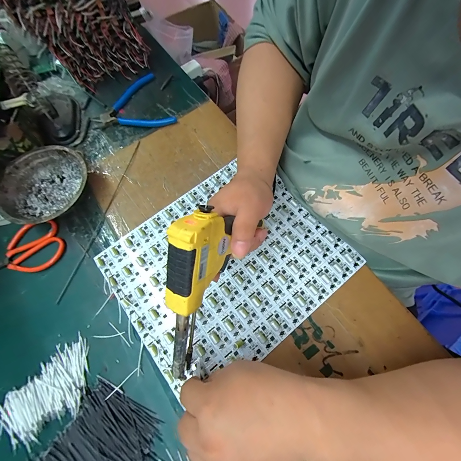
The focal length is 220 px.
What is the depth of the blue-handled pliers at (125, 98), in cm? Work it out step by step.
Edge pixels: (98, 120), (177, 120)
Real size across the view ≈ 14.5 cm
Size in the image = 177 − 98 = 79 px
Distance = focal length × real size / size in the image = 220 × 14.5 / 79 = 40.4 cm
